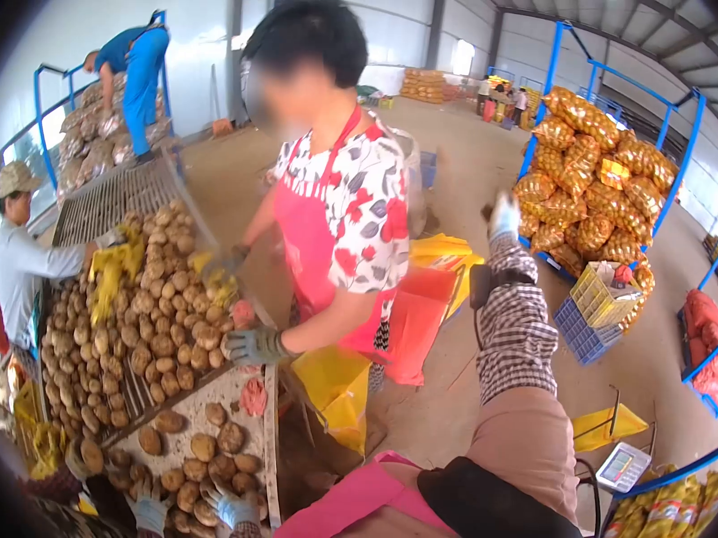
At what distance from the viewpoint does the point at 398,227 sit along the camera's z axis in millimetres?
490

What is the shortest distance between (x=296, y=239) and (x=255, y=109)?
0.29 meters

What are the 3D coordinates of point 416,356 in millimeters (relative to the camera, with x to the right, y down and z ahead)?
(283, 441, 1313)

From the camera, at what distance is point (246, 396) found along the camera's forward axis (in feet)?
1.88

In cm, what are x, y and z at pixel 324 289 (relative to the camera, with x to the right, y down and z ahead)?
(-7.9, 4.7, 62.1)

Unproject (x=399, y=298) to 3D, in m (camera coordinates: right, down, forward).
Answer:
(0.154, 0.113, 1.058)

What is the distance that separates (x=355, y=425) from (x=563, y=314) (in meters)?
1.93

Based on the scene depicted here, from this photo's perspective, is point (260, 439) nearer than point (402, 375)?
Yes

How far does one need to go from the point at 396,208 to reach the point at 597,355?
2.15m

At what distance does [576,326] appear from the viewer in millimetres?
1713

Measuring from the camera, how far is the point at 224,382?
649 millimetres

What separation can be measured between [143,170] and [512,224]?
7.197 ft

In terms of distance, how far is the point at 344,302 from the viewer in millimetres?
530

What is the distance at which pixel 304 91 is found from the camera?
1.271ft

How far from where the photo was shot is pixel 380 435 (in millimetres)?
1242

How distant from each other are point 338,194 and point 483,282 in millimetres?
293

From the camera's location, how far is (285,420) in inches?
48.03

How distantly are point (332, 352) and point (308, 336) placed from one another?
35.3cm

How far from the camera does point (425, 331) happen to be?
118.7 centimetres
